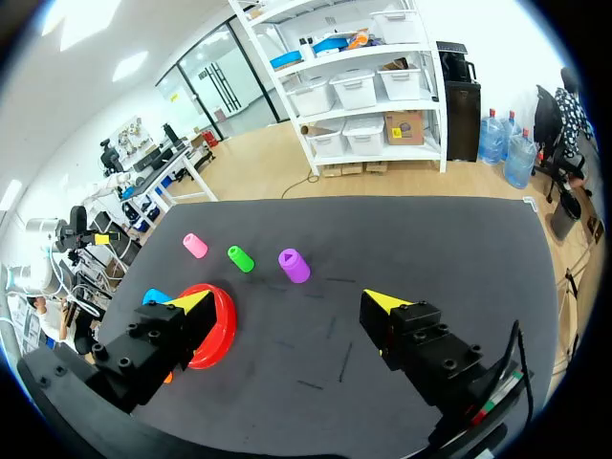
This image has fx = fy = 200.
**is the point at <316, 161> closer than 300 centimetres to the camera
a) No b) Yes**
b)

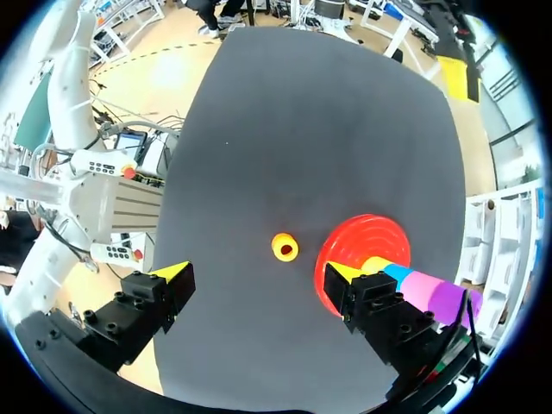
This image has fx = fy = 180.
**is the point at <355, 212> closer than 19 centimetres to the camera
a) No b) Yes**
a)

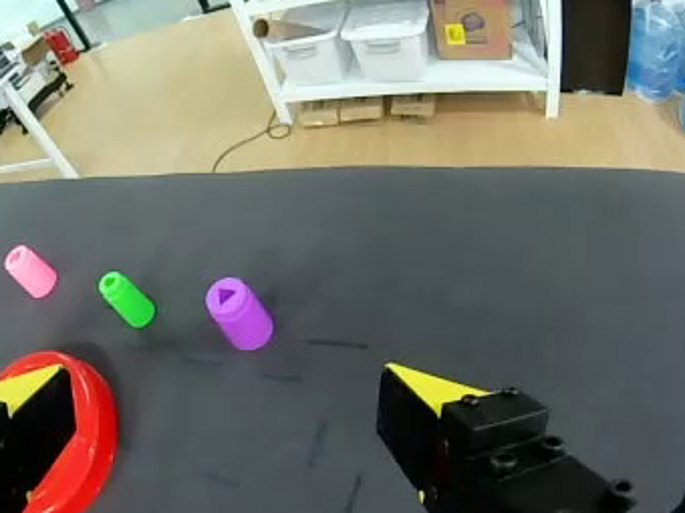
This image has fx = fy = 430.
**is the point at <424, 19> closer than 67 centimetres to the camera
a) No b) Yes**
a)

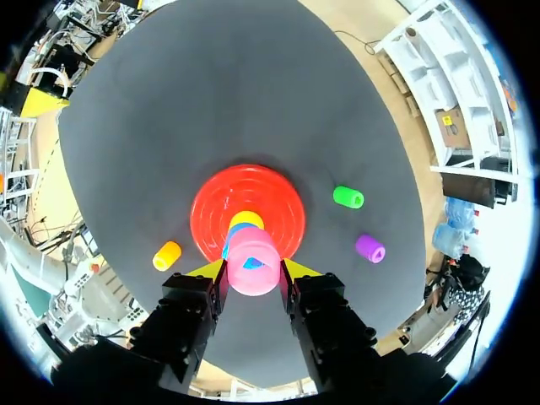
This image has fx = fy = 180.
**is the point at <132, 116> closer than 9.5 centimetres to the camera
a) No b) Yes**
a)

